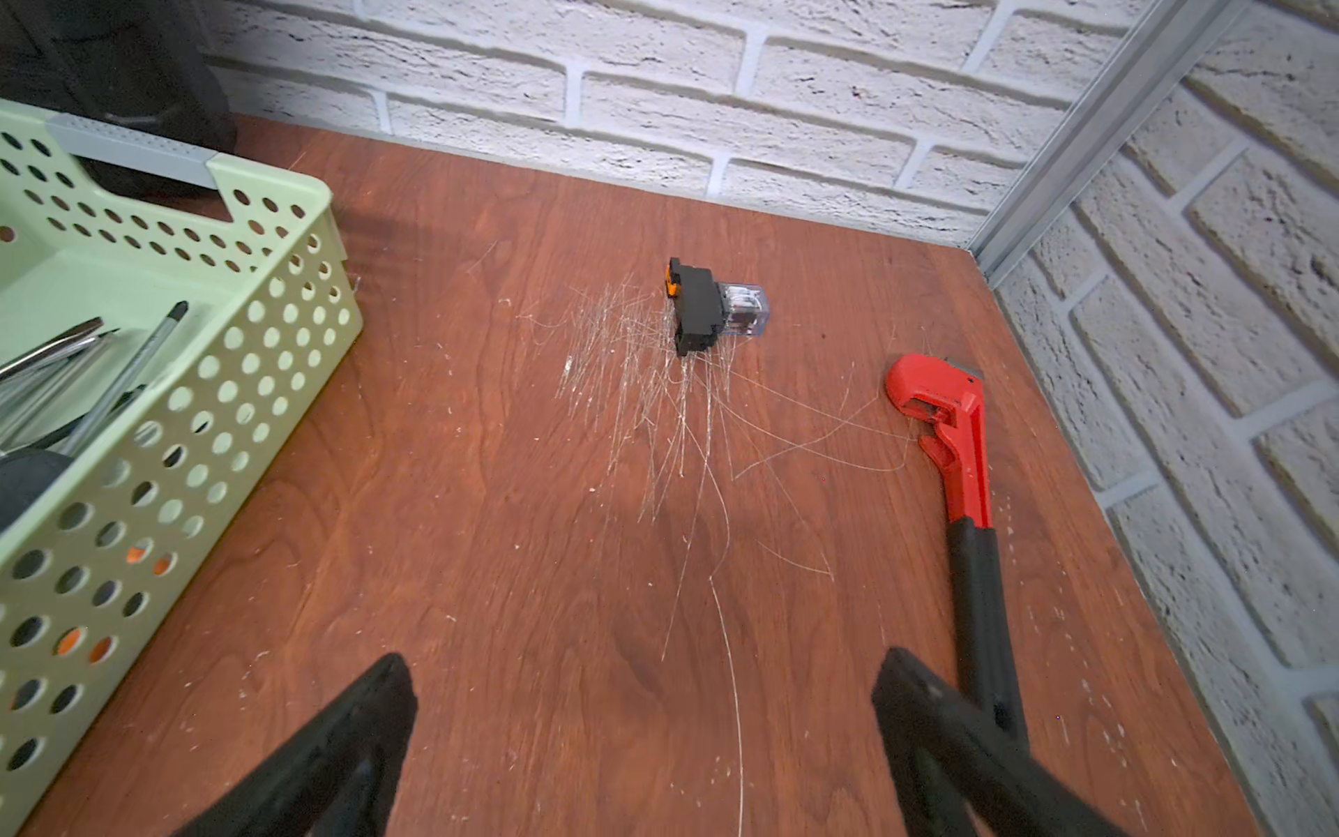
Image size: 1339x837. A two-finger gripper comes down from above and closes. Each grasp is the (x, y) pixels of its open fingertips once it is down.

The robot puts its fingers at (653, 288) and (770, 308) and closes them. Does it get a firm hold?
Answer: Yes

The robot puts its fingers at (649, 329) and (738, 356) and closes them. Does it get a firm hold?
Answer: Yes

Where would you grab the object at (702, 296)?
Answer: [[659, 306], [772, 312]]

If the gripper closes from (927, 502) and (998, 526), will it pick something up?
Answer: Yes

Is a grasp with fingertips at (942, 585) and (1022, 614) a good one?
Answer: No

